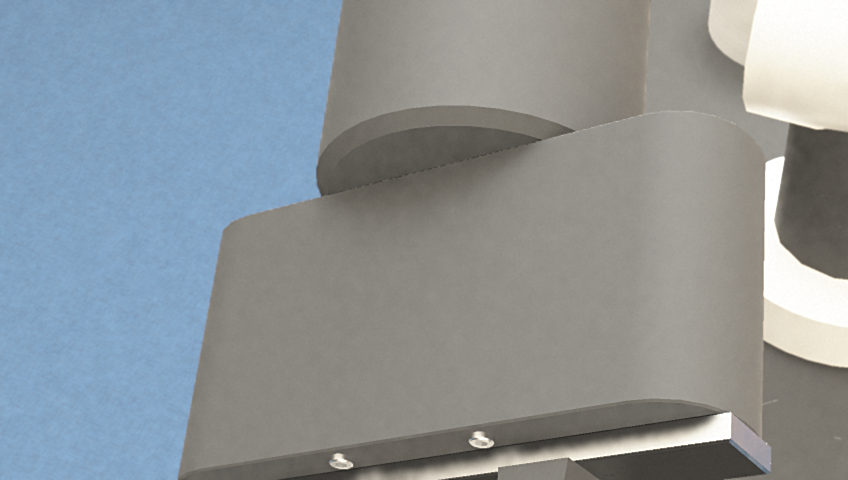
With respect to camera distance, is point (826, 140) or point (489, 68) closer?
point (489, 68)

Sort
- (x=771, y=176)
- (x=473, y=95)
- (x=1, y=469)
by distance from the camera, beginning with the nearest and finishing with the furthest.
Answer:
(x=473, y=95)
(x=771, y=176)
(x=1, y=469)

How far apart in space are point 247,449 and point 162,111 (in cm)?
218.0

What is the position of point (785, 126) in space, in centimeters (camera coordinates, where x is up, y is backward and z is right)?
(6.5, -101.6, 20.6)

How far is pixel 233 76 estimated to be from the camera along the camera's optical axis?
257.9cm

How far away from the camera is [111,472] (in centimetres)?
202.3

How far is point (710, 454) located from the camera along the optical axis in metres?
0.327

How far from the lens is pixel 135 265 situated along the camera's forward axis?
2280 millimetres

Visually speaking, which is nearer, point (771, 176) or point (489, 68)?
point (489, 68)

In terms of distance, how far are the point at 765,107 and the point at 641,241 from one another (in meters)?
0.499

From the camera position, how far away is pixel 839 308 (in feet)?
2.807

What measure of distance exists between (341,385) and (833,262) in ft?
1.780

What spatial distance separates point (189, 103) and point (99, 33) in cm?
22.8

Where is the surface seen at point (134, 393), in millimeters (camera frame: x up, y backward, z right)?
(-182, -2114, -343)

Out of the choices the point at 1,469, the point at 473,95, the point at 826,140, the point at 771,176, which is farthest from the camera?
the point at 1,469

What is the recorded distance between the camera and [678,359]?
1.071ft

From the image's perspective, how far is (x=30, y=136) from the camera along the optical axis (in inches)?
97.50

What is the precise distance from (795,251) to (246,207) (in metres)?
1.543

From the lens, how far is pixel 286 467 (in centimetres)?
37.3

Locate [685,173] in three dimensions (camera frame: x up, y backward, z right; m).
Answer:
(0.013, -0.345, 0.051)

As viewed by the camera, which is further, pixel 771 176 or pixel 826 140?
pixel 771 176

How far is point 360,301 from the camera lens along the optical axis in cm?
37.6

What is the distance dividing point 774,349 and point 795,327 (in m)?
0.024
